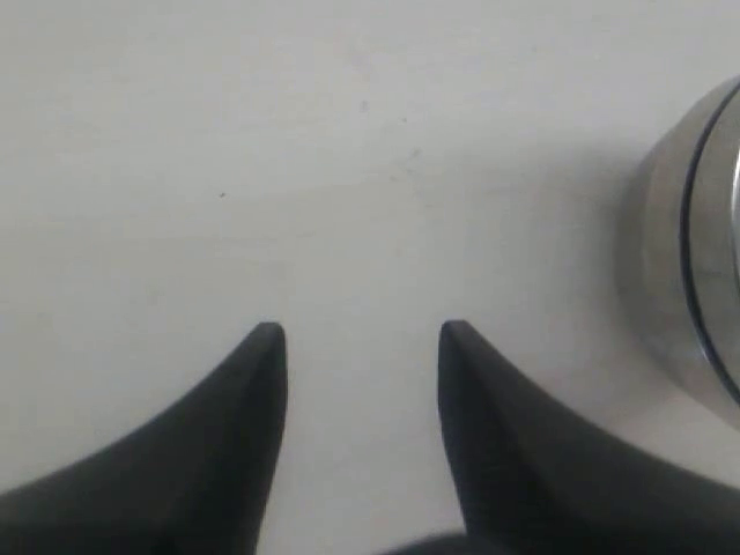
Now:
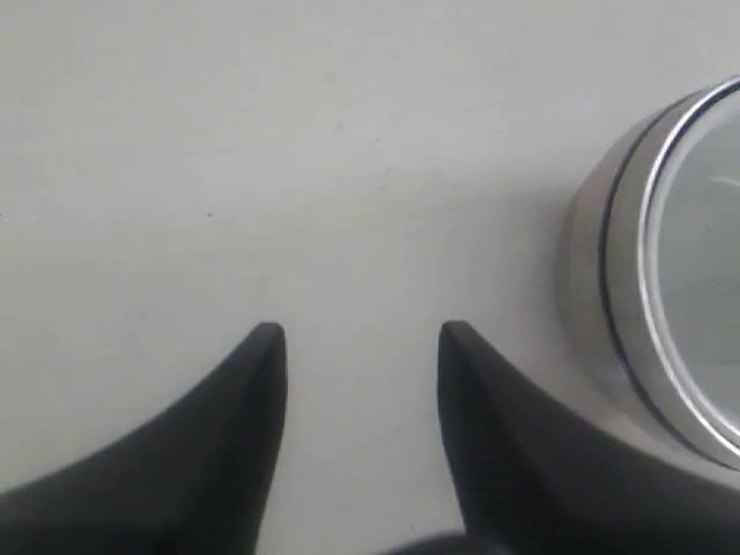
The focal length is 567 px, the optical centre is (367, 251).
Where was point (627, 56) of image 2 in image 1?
[681, 31]
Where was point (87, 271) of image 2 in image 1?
[87, 244]
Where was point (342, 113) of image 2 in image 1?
[369, 82]
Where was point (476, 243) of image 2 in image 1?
[510, 230]
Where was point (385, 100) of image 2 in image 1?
[417, 69]
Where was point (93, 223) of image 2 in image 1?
[95, 193]
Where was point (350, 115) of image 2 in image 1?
[378, 84]
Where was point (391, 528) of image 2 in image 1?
[406, 533]
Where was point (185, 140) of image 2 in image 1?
[198, 105]
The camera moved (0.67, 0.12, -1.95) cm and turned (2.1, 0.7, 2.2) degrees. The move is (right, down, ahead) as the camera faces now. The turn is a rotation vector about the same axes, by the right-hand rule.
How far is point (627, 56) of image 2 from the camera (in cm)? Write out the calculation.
Match in image 1: (681, 31)
Lens distortion: small
With the camera's turn undone = (681, 31) rotated by (-2.1, -0.7, -2.2) degrees = (660, 44)
Disparity in x = 660 - 627 = 33 px
Pixels from centre = 660 - 367 = 293 px
Depth = (focal length * move right - pixels from centre * move ahead) / disparity = (567 * 0.67 - 293 * (-1.95)) / 33 = (379.89 - (-571.35)) / 33 = 951.24 / 33 = 28.8 cm
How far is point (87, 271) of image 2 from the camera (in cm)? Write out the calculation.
Match in image 1: (87, 244)
Lens distortion: small
With the camera's turn undone = (87, 244) rotated by (-2.1, -0.7, -2.2) degrees = (79, 276)
Disparity in x = 79 - 87 = -8 px, too small to triangulate
Depth by eye: about 22.2 cm
